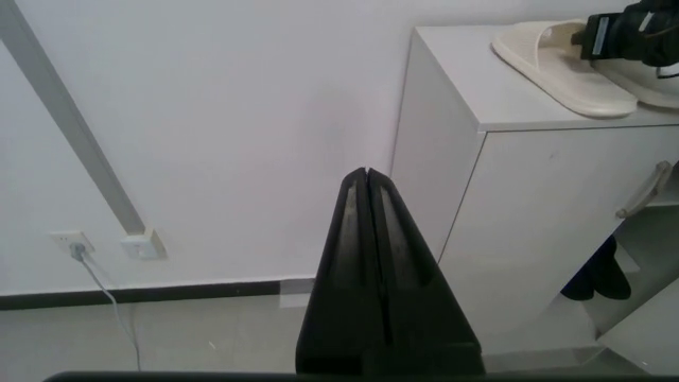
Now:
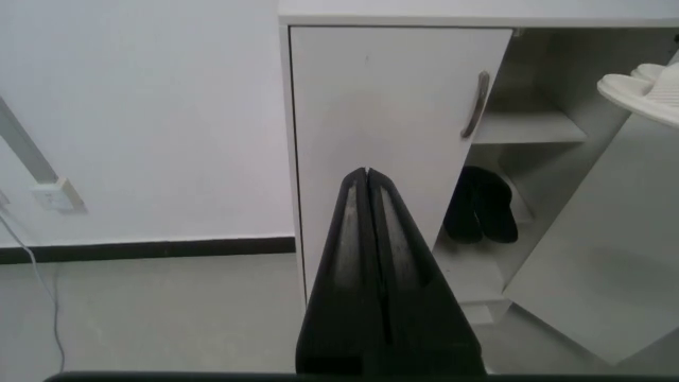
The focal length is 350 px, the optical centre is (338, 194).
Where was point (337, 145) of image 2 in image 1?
[495, 231]
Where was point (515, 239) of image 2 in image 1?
[628, 296]
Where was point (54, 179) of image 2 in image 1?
[142, 230]
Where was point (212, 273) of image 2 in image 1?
[287, 313]
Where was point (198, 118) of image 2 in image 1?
[295, 171]
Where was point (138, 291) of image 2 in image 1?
[216, 333]
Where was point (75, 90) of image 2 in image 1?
[179, 150]
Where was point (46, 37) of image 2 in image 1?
[160, 104]
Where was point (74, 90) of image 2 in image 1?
[178, 150]
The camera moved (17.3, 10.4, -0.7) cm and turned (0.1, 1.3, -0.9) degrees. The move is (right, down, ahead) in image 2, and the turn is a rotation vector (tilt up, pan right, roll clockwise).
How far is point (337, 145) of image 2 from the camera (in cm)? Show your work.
Match in image 1: (495, 231)
Lens distortion: small
Without the rotation = (495, 231) rotated by (-0.1, -1.3, 0.9) degrees = (485, 234)
Disparity in x = 485 − 337 = 148 px
Pixels from centre = 485 − 338 = 147 px
Depth = (focal length × move right − pixels from centre × move ahead) / disparity = (350 × 17.3 − 147 × (-0.7)) / 148 = (6055 − (-102.9)) / 148 = 6157.9 / 148 = 41.6 cm
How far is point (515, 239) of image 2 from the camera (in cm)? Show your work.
Match in image 1: (628, 296)
Lens distortion: small
Without the rotation = (628, 296) rotated by (-0.1, -1.3, 0.9) degrees = (613, 299)
Disparity in x = 613 − 515 = 98 px
Pixels from centre = 613 − 338 = 275 px
Depth = (focal length × move right − pixels from centre × move ahead) / disparity = (350 × 17.3 − 275 × (-0.7)) / 98 = (6055 − (-192.5)) / 98 = 6247.5 / 98 = 63.8 cm
